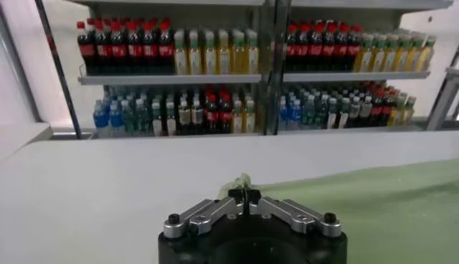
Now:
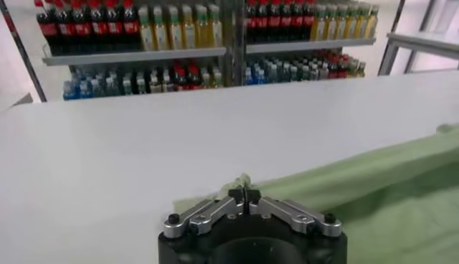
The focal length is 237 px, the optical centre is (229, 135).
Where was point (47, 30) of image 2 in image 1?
[86, 51]
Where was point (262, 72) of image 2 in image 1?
[297, 101]
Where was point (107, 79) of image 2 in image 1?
[137, 101]
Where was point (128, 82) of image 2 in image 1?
[157, 104]
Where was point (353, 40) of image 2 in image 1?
[403, 73]
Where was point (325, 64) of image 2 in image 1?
[368, 97]
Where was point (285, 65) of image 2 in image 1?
[324, 96]
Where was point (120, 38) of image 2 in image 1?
[154, 61]
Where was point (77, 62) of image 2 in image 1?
[111, 83]
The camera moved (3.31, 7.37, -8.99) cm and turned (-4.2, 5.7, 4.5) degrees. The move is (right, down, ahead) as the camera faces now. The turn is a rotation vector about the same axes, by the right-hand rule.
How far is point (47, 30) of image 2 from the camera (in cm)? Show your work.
Match in image 1: (86, 51)
Lens distortion: small
With the camera's turn undone = (86, 51) rotated by (4.2, -5.7, -4.5) degrees = (39, 38)
Disparity in x = 39 - 47 = -8 px, too small to triangulate
Estimated depth ≈ 107.7 cm
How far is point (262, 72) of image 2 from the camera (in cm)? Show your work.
Match in image 1: (297, 101)
Lens distortion: small
With the camera's turn undone = (297, 101) rotated by (4.2, -5.7, -4.5) degrees = (269, 80)
Disparity in y = 80 - 72 = 8 px, too small to triangulate
Estimated depth ≈ 141.7 cm
